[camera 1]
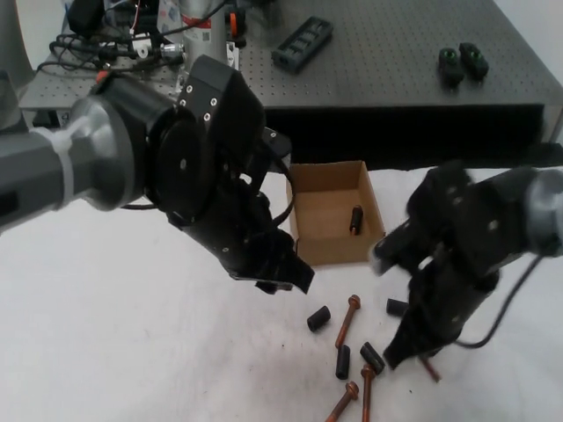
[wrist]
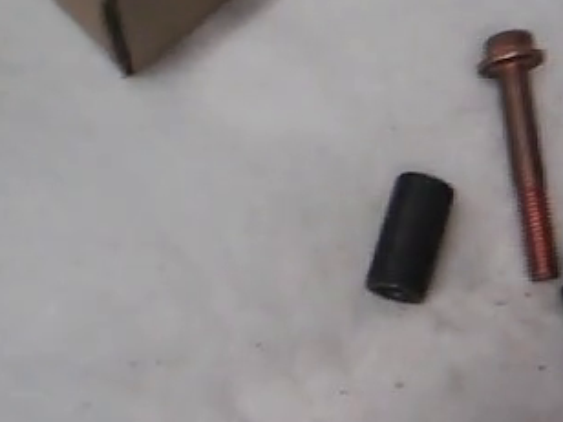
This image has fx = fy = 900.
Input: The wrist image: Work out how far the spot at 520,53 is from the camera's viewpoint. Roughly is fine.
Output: approximately 26 centimetres
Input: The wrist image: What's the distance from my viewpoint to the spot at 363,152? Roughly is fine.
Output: approximately 27 centimetres
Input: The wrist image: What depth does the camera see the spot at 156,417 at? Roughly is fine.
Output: approximately 24 centimetres
